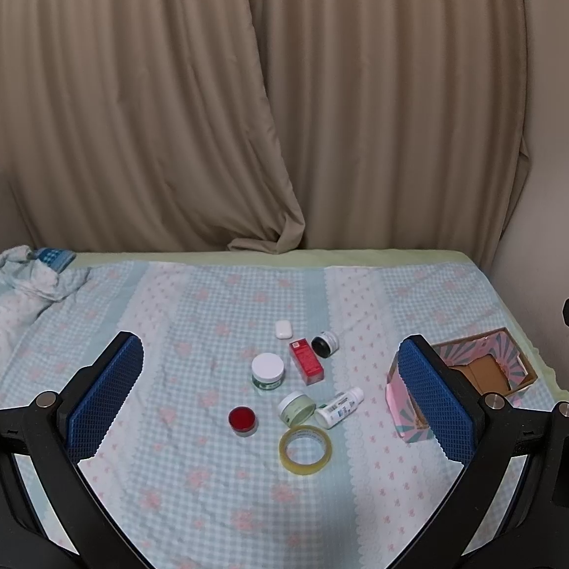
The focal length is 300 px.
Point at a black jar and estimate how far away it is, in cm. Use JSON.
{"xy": [325, 344], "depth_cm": 71.2}
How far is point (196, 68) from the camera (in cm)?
76.0
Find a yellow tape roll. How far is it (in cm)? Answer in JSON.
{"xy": [305, 449], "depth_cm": 52.3}
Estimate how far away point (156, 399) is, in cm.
62.6
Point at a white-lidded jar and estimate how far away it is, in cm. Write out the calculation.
Pixel: (268, 369)
Edges: (251, 371), (285, 371)
Size in pixels = 285 - 251 = 34 px
True size ≈ 7.7 cm
Distance from the camera = focal length * true size / size in pixels = 300 * 7.7 / 34 = 67.9 cm
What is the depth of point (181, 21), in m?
0.692
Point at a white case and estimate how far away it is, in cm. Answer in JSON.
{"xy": [282, 329], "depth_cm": 81.4}
